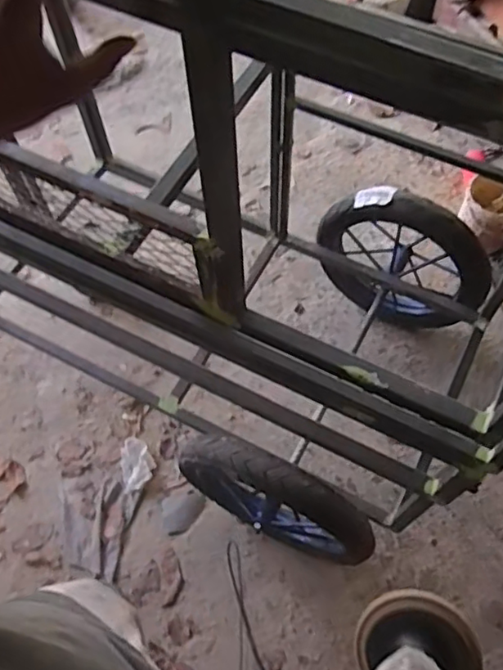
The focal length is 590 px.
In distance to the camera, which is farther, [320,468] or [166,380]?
[166,380]

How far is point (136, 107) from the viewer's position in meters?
2.44

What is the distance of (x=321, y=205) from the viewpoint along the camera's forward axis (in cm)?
213.3

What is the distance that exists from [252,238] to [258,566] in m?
1.04

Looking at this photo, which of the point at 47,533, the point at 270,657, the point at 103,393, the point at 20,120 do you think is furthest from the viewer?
the point at 103,393

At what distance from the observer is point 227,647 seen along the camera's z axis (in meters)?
1.39

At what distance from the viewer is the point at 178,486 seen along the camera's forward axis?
1.61m

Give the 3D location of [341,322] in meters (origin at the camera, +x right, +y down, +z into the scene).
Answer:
(0.288, -0.038, 1.900)

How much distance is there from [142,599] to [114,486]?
30.9 centimetres

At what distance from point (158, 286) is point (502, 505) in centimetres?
124.6

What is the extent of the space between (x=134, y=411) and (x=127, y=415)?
22 millimetres

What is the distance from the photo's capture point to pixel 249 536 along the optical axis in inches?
60.30

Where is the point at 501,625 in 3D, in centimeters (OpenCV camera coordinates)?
(61.4, 71.3, 142.2)

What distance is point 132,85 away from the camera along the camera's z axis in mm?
2440

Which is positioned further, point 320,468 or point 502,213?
point 502,213

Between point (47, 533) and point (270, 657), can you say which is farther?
point (47, 533)

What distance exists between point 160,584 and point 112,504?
25.4cm

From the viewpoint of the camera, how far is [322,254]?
64.60 inches

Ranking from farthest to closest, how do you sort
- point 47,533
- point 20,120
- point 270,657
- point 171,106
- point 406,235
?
point 171,106 → point 406,235 → point 47,533 → point 270,657 → point 20,120

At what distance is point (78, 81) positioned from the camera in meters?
0.41

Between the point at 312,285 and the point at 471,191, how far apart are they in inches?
22.57

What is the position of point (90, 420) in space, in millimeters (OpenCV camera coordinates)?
(-471, 249, 1726)

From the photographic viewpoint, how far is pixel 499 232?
6.157ft
